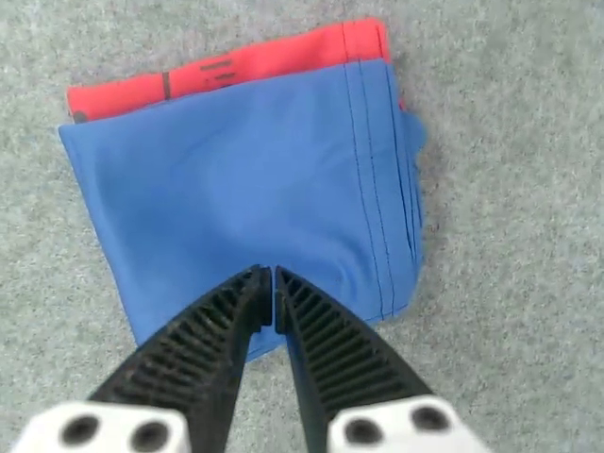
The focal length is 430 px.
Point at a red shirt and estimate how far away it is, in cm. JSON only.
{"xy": [237, 61], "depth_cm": 22.4}
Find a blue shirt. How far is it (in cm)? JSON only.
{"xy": [254, 189], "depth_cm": 21.5}
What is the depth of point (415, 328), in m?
0.267
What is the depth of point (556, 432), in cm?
28.1
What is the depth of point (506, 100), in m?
0.255
